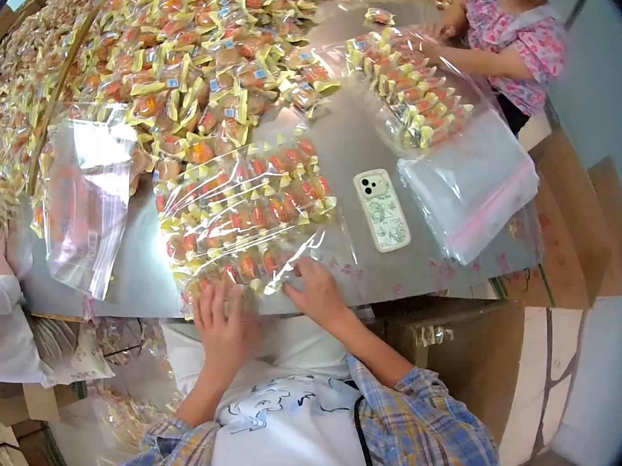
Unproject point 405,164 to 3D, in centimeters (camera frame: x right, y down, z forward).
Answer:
(21.2, -14.7, 57.2)

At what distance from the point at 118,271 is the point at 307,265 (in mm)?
444

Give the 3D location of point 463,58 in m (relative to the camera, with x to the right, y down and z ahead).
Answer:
(0.497, -0.517, 0.626)

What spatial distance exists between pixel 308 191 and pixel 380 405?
37.3 cm

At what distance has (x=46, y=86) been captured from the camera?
445mm

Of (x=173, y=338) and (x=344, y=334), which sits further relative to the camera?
(x=173, y=338)

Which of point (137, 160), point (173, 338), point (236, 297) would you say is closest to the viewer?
point (236, 297)

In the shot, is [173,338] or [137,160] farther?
[173,338]

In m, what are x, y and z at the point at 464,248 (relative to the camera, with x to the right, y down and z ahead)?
(0.339, 0.032, 0.534)

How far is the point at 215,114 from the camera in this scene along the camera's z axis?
547mm

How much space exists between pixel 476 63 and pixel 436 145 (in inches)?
15.76

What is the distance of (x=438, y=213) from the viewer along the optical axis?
541 mm

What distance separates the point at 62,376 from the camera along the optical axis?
552 millimetres

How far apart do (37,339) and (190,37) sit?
0.951 metres

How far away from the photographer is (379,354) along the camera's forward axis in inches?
16.68

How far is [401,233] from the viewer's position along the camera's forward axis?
1.805 ft

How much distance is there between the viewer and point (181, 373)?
53.4 centimetres

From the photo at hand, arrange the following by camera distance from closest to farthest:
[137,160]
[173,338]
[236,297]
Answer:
[236,297] < [137,160] < [173,338]

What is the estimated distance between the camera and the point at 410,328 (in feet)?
3.009

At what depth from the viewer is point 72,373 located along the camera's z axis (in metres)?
0.594

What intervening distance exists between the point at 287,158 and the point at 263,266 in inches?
8.24

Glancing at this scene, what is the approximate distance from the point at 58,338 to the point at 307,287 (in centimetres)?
76.5

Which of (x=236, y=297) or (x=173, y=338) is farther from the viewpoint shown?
(x=173, y=338)
